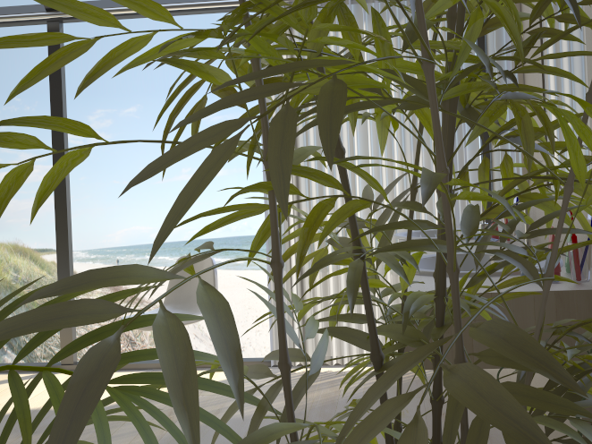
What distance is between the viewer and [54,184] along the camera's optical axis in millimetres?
742

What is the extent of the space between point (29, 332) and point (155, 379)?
10.9 inches

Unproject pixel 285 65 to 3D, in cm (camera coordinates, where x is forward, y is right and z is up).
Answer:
(53, -1, 11)

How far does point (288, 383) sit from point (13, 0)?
1463cm

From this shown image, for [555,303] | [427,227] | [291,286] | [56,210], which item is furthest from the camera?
[56,210]

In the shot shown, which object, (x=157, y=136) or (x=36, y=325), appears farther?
(x=157, y=136)

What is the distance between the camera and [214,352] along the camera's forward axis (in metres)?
15.0

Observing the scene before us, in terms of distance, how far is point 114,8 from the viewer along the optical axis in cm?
444

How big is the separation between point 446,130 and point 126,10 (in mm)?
3954

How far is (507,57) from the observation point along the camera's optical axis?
0.72 meters

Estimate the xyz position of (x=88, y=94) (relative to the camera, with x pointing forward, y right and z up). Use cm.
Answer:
(1443, -377, 233)

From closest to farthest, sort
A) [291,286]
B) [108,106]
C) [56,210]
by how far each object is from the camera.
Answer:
[291,286] → [56,210] → [108,106]

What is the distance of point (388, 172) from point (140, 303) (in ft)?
36.6

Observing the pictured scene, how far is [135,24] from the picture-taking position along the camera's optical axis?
14576 millimetres

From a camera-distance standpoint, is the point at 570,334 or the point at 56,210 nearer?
the point at 570,334

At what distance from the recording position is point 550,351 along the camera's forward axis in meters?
0.74

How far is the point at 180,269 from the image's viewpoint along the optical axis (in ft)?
2.39

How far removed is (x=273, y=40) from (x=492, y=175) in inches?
153

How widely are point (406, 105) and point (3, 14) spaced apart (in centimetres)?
446

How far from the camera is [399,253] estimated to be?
29.3 inches

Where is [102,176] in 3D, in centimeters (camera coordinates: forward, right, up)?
(1455, -354, 83)

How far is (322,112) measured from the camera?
1.56ft

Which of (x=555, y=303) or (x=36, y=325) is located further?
(x=555, y=303)
